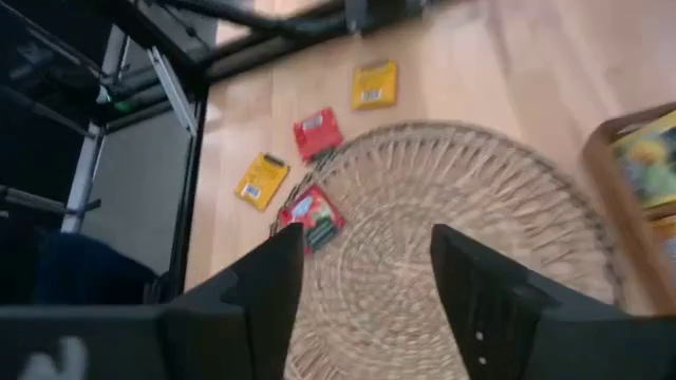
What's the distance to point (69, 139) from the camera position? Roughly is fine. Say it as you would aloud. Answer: eighty-four inches
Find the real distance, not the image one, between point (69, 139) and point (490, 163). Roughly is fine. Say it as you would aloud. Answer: one hundred one inches
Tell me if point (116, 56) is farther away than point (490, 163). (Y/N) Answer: Y
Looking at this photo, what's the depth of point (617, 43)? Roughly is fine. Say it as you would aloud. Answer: fifteen inches
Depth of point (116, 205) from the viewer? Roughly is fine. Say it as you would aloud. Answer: seventy-seven inches
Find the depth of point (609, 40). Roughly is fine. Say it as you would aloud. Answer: fifteen inches
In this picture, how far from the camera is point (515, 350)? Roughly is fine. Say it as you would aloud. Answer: three inches
